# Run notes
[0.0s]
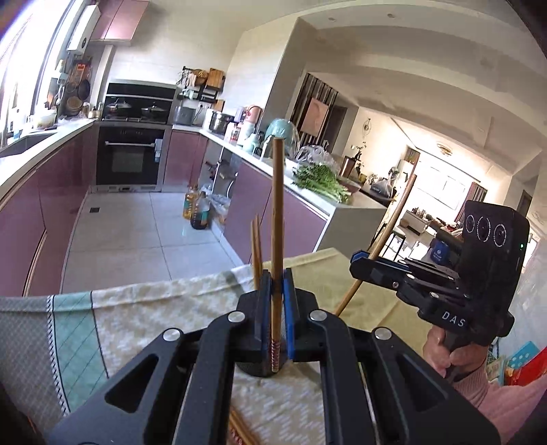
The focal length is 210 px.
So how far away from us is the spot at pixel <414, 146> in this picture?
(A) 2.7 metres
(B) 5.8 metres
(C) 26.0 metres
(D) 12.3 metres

B

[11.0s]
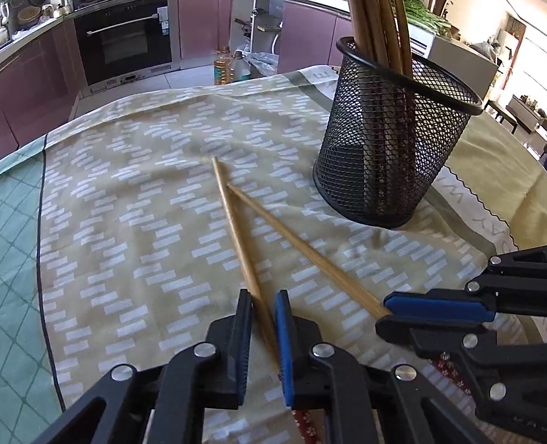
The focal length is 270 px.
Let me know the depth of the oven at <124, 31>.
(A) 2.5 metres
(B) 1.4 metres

B

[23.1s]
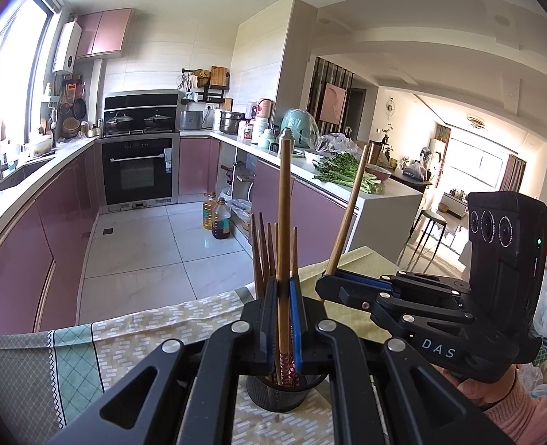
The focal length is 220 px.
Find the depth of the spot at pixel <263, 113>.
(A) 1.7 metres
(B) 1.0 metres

A

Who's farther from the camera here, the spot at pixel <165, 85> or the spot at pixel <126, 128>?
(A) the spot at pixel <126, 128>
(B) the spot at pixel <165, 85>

B

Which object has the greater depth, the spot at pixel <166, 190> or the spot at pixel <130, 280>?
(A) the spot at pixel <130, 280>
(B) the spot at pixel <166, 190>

B

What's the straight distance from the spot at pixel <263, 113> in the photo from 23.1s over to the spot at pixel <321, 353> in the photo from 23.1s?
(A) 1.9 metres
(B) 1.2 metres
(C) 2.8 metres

A

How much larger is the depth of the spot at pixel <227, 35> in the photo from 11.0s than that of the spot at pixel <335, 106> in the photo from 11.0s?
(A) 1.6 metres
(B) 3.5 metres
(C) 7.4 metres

A

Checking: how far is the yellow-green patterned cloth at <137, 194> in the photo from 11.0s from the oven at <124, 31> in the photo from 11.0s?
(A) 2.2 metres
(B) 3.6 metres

A

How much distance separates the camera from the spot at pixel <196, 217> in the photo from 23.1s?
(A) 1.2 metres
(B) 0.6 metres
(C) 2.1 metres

C

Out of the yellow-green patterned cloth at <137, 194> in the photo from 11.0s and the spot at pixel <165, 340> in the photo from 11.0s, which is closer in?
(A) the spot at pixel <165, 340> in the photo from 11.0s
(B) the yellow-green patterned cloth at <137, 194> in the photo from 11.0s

A

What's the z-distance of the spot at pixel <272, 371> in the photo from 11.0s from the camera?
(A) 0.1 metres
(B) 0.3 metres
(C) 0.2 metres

A

